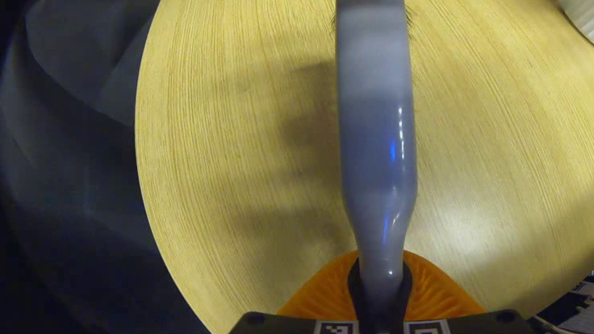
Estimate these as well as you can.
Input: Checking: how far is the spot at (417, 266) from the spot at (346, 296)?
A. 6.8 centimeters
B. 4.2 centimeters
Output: B.
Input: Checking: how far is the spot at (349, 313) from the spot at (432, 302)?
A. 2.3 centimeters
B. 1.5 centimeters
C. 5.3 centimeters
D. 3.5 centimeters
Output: D.
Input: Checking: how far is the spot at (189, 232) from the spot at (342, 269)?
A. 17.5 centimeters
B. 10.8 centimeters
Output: A.
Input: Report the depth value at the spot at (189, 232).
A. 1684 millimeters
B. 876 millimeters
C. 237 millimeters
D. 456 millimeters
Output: C.
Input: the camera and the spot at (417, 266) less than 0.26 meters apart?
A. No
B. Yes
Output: B.
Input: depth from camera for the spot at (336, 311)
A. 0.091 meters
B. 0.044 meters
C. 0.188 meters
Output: A.
